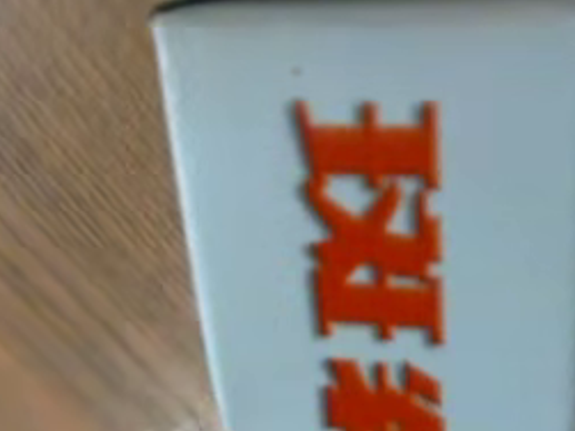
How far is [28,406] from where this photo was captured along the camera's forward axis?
22.5cm

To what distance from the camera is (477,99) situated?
5.3 centimetres

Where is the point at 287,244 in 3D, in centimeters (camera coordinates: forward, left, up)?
(6.2, 0.0, -0.2)

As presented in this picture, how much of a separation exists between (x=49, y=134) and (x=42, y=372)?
0.226 ft

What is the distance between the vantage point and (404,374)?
0.212ft

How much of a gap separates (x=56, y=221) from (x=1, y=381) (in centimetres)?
5.5

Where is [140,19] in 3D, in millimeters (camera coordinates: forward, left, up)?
(170, 32, 44)

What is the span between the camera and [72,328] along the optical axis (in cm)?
21.0

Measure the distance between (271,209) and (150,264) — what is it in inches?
5.46

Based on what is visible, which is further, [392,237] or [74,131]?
[74,131]

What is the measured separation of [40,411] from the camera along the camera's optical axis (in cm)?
22.4

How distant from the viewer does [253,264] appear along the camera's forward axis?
6.4cm

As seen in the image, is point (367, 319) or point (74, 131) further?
point (74, 131)

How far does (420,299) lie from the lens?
62mm

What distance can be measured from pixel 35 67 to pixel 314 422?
0.138 metres

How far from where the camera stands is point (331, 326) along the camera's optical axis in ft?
0.211

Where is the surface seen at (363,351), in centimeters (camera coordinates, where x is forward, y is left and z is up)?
(6.5, -0.7, -1.2)

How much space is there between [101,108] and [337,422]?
13.0 cm

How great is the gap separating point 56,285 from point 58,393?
34mm

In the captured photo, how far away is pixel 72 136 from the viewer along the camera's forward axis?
0.186 m
